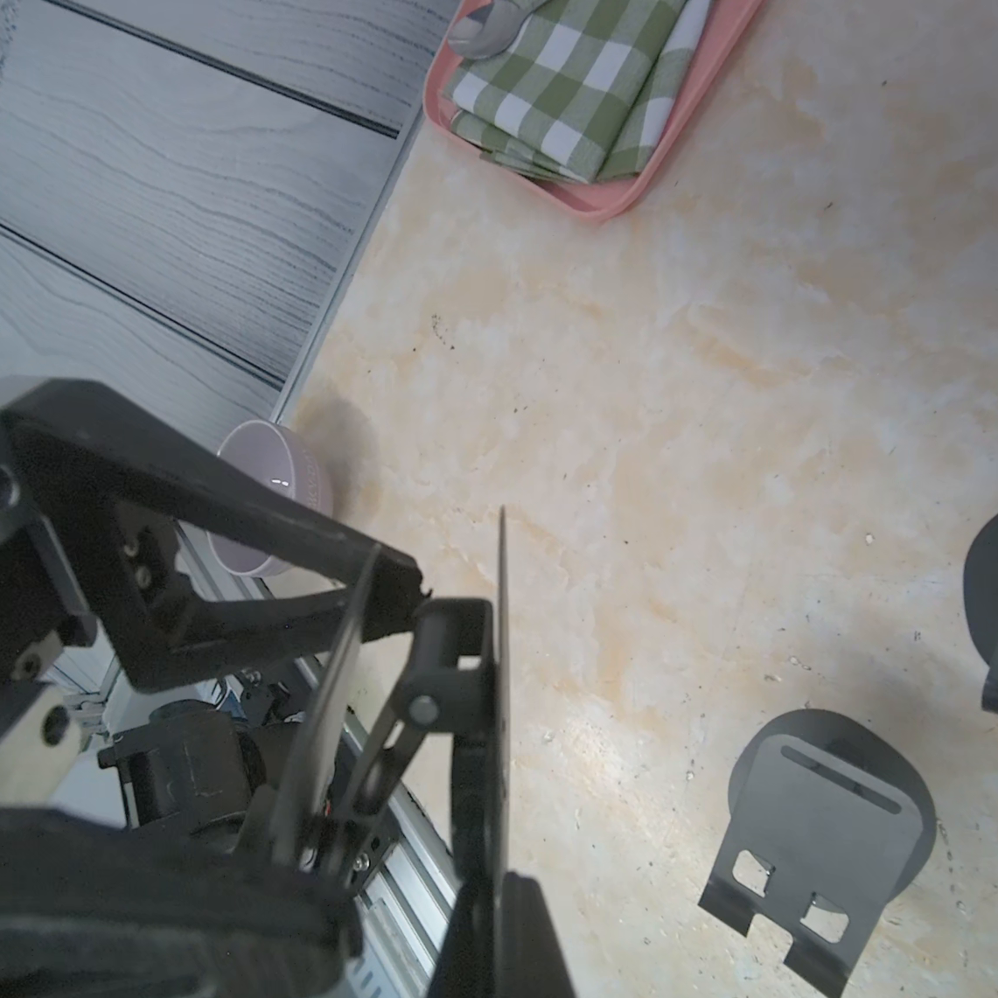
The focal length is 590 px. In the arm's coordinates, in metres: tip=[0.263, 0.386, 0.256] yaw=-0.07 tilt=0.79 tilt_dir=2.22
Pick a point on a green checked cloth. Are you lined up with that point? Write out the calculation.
Green checked cloth: pixel (568, 89)
Spot straight below the gripper: (508, 893)
Offset right in the image ~ -0.101 m (measured parallel to the ground, though from here the point appears right of the landing spot)
Offset up in the image ~ 0.349 m
Image right, in the arm's axes = (cos(yaw), sin(yaw)) = (cos(-0.07), sin(-0.07)) = (0.998, -0.070)
Image up, in the arm's axes = (-sin(yaw), cos(yaw)) = (0.070, 0.998)
Move = offset right * image right + offset up * image up = -0.101 * (0.998, -0.070) + 0.349 * (0.070, 0.998) = (-0.076, 0.355) m
Target = tip + move = (0.263, 0.386) + (-0.076, 0.355) = (0.187, 0.741) m
Length of the move = sqrt((-0.076)**2 + 0.355**2) = 0.363 m
Lined up (within 0.02 m)? 0.363 >= 0.02, so no
